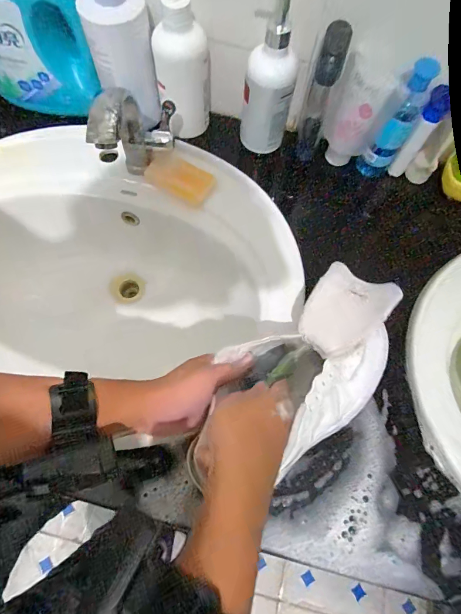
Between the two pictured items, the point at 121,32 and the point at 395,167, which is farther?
the point at 395,167

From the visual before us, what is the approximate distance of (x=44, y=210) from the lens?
0.523 m

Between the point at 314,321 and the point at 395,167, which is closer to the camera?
the point at 314,321

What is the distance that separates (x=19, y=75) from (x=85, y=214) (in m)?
0.211

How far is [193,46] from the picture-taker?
0.437 meters

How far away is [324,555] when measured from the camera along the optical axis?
379mm

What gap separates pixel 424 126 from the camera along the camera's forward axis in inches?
18.39

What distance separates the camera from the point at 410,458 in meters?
0.415

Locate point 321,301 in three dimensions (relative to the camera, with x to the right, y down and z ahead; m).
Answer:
(0.101, -0.006, 0.391)

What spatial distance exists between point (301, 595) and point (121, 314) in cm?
101.1

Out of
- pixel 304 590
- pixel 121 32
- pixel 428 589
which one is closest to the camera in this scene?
pixel 428 589

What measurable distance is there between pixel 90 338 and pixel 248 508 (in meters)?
0.436

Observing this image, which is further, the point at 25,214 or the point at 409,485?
the point at 25,214

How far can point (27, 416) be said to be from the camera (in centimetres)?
29.1

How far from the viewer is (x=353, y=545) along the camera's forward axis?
0.384 meters

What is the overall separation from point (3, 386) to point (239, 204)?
1.186 feet

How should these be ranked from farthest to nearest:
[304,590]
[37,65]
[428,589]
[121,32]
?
[304,590] > [37,65] > [121,32] > [428,589]

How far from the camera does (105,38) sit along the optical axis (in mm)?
439

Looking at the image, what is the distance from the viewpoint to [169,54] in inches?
17.44

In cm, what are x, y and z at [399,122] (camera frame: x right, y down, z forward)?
(22.3, -24.4, 46.1)

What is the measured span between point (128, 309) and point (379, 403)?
1.343ft

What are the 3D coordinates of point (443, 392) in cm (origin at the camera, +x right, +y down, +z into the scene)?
(27.1, 10.9, 44.3)

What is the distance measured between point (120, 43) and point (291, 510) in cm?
60.8
